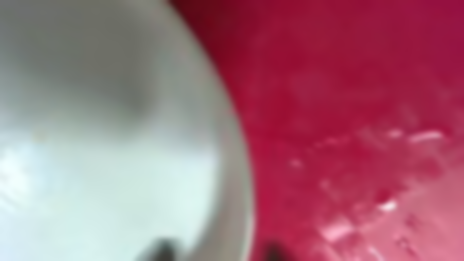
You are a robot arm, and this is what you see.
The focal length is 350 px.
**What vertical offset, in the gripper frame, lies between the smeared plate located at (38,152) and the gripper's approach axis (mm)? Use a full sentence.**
To line the gripper up with the smeared plate located at (38,152) in its own frame, it must move 13 millimetres up.

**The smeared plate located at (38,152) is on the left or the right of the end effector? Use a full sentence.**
With respect to the fingers, the smeared plate located at (38,152) is located on the left.

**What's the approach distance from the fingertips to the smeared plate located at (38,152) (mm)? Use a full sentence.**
Along the gripper's pointing direction, the smeared plate located at (38,152) lies ahead of the fingertips by 35 millimetres.

